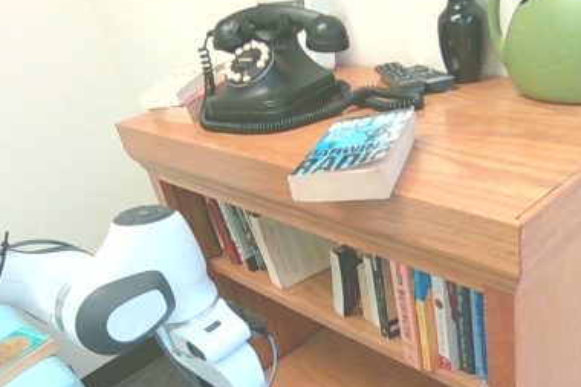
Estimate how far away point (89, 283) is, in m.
0.633
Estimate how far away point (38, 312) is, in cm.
68.6
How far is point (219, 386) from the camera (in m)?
0.777
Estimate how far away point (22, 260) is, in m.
0.673
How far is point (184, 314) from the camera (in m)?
0.716
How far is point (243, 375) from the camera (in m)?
0.729
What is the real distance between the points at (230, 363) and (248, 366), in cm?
2.3
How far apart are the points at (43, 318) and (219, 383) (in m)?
0.217
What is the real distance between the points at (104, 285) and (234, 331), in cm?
15.9
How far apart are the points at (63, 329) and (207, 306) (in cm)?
15.7
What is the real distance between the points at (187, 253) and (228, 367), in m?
0.144
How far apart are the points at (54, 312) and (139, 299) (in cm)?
9.9
